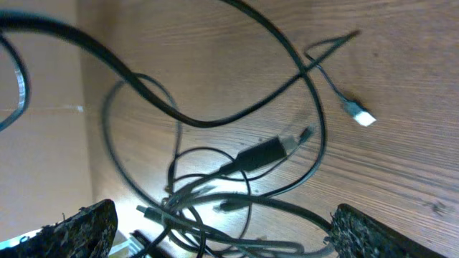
> Estimate the left/right move needed to align the gripper with the small plug at [354, 108]. No need to be exact.
0.13 m to the right
> Given the gripper's current pointing direction, how far ahead of the fingertips is the small plug at [354, 108]? No need to be exact.
0.16 m
